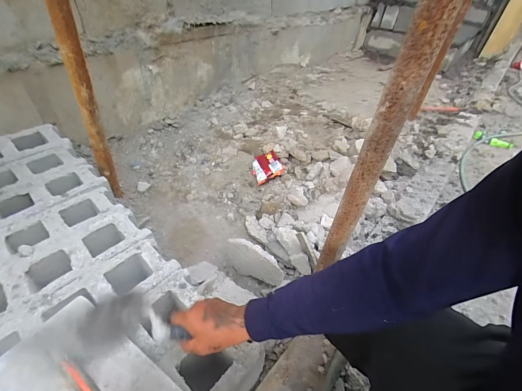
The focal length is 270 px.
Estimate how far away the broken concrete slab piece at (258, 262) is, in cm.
74.8
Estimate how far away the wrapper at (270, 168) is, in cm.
114.2
